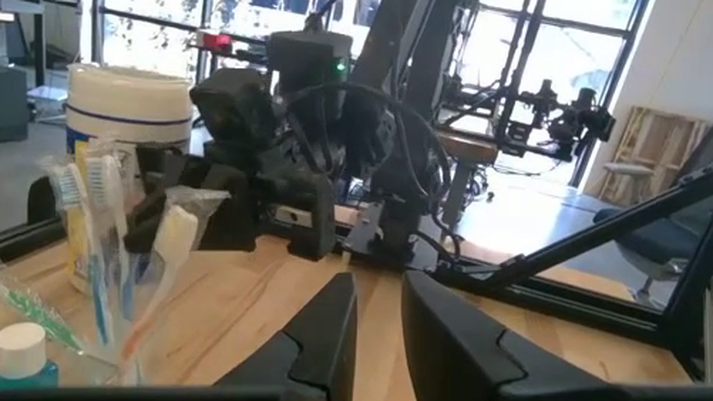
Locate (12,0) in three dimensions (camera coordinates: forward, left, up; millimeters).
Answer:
(3440, 2663, 1548)

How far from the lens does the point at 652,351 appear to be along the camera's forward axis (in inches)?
21.95

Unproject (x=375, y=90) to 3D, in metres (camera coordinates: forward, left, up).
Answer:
(0.406, -0.016, 0.097)

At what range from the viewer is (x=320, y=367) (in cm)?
6.2

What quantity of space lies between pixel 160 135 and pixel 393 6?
0.25 m

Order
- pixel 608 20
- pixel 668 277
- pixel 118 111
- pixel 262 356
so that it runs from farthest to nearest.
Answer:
pixel 608 20, pixel 668 277, pixel 118 111, pixel 262 356

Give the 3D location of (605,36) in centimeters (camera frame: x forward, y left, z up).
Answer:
(414.2, -220.5, 145.8)

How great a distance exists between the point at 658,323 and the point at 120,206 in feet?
2.02

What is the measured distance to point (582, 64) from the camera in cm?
422.8

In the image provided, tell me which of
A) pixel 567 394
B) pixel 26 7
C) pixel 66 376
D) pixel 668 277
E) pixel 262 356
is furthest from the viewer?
pixel 26 7

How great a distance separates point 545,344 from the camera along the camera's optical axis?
52.6cm

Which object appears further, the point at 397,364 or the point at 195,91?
the point at 397,364

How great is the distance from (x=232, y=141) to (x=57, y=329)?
0.529 ft

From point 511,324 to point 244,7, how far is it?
14.972 feet

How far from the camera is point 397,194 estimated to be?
60.4 centimetres

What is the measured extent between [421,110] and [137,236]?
384 mm

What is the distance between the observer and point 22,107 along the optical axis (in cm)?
320.6

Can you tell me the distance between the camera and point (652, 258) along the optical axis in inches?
86.78

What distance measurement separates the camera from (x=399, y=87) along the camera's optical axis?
1.629ft

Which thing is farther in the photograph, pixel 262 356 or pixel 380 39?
pixel 380 39

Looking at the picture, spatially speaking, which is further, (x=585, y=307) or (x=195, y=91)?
(x=585, y=307)

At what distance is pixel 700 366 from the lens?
1.722 feet
